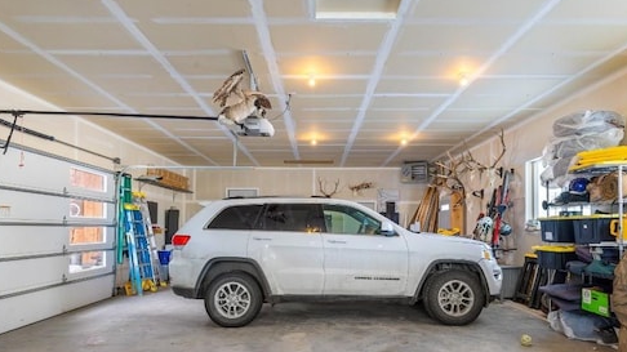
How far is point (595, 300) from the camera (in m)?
3.78
